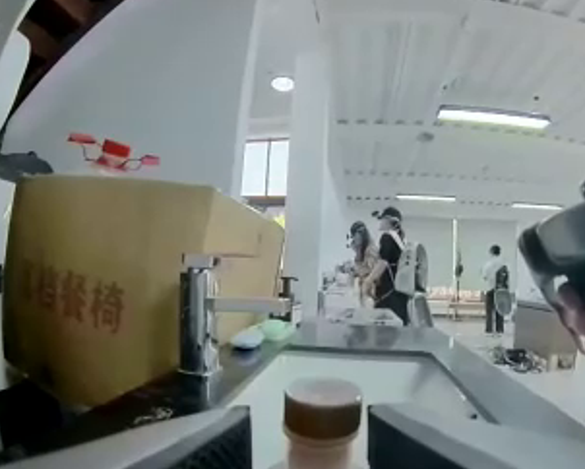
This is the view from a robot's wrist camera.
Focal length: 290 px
### Identify whichever of the cardboard box at 113,274 and the brown cap at 322,409 lies farther from the camera. Reply in plain English.
That's the cardboard box.

### I'd like the distance from the camera to the spot at pixel 347,10. Give it in centimetres. Reply in plain English.
The camera is 172.1 cm from the spot at pixel 347,10.

### how far away is the spot at pixel 355,45 from the camera in this shot
Give it in centimetres. Reply in plain English.
225.4 cm or so.

### Check whether the spot at pixel 580,163 lies at a greater depth than the spot at pixel 566,221.
Yes

